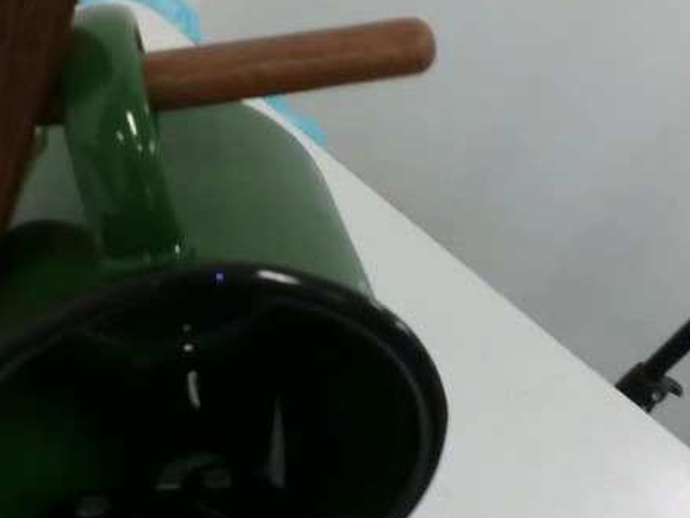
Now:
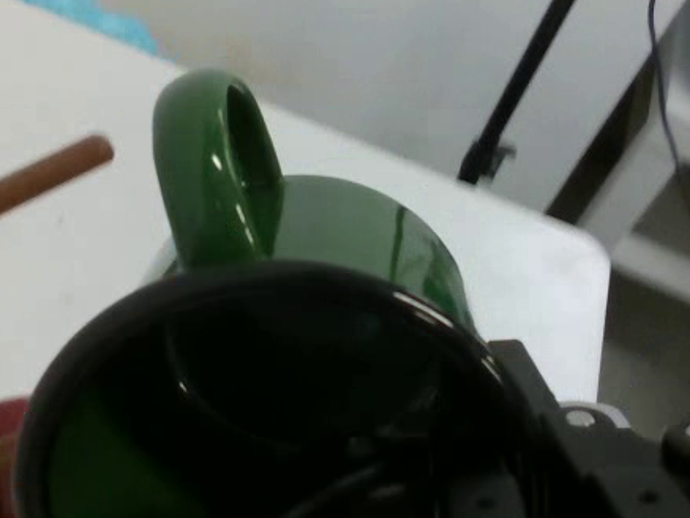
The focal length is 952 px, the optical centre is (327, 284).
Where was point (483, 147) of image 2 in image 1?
[648, 373]
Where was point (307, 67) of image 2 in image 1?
[459, 238]
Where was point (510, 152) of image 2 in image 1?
[675, 392]
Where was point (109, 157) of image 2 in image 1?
[427, 64]
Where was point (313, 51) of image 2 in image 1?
[472, 224]
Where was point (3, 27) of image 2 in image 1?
hidden
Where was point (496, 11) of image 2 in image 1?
[684, 240]
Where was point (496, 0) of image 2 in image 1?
[688, 228]
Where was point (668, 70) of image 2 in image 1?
out of view
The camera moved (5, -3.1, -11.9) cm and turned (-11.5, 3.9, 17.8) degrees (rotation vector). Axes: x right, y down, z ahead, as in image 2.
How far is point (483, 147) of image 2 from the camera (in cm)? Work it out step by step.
Same point in image 1: (648, 373)
Lens distortion: small
Without the rotation = (648, 373) rotated by (11.5, -3.9, -17.8) degrees = (564, 93)
Disparity in x = 564 - 483 = 81 px
Pixels from centre = 564 - 327 = 237 px
Depth = (focal length * move right - pixels from centre * move ahead) / disparity = (952 * 5 - 237 * (-11.9)) / 81 = (4760 - (-2820.3)) / 81 = 7580.3 / 81 = 93.6 cm
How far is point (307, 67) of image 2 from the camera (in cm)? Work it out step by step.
Same point in image 1: (459, 238)
Lens distortion: small
Without the rotation = (459, 238) rotated by (11.5, -3.9, -17.8) degrees = (347, 16)
Disparity in y = 16 - 67 = -51 px
Pixels from centre = 16 - 284 = -268 px
Depth = (focal length * move down - pixels from centre * move ahead) / disparity = (952 * (-3.1) - (-268) * (-11.9)) / (-51) = (-2951.2 - 3189.2) / (-51) = -6140.4 / (-51) = 120.4 cm
